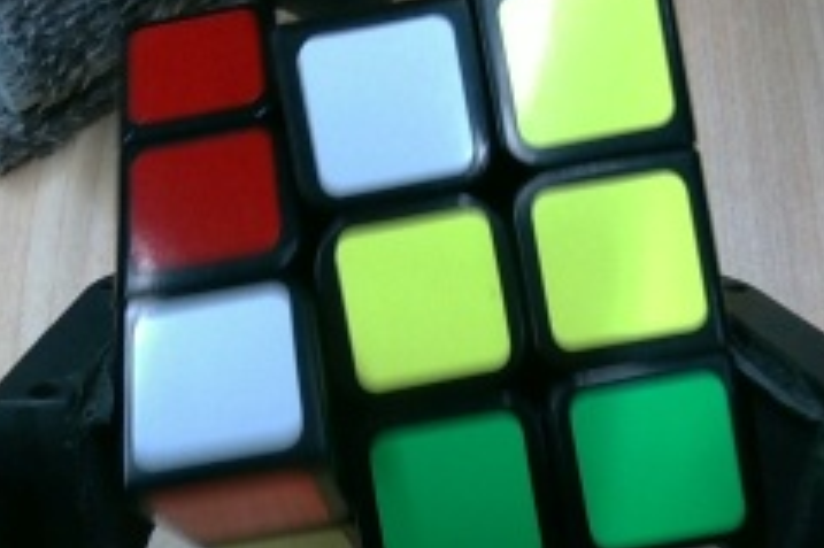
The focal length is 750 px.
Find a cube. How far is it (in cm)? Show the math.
Location: (425, 284)
Edges: (406, 219), (439, 381)
Apparent span = √((439 − 406)² + (381 − 219)²) = 165 px
Real span ≈ 1.4 cm
Depth = focal length × real span ÷ apparent span = 750 × 1.4 ÷ 165 = 6.4 cm
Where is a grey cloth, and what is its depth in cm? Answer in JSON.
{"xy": [8, 25], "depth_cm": 13.7}
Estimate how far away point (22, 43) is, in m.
0.138
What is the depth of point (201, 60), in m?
0.073
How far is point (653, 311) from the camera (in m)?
0.063
